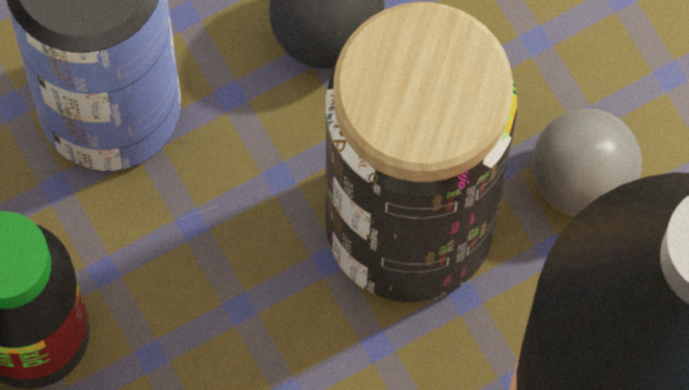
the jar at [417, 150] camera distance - 928mm
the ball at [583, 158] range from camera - 1048mm
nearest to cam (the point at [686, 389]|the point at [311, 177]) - the point at [686, 389]
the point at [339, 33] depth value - 1065mm
